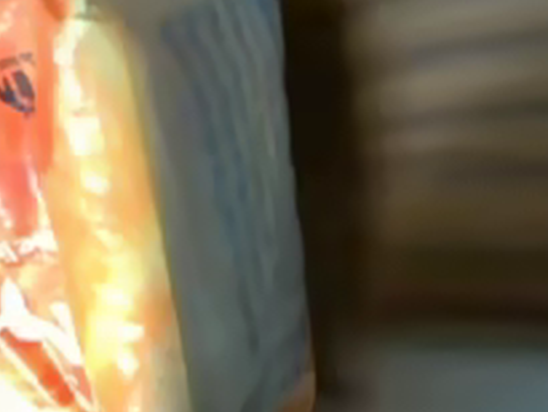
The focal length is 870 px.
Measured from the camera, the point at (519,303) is 8.9 cm away.
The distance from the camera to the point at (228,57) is 8.4 cm.
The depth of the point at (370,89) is 8.6 cm.
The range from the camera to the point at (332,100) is 8.9 cm.
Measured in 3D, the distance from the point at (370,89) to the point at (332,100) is 0.5 cm.
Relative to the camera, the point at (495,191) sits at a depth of 8.4 cm.
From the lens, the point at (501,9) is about 7.6 cm away.
